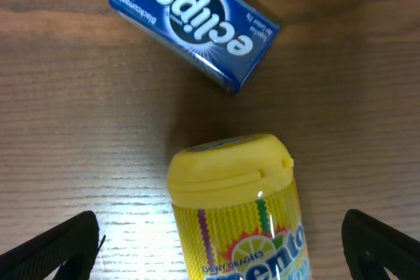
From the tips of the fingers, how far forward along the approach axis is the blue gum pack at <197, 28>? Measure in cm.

5.9 cm

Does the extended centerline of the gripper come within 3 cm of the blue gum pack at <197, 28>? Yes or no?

no

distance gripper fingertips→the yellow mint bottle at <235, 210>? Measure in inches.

0.5 in

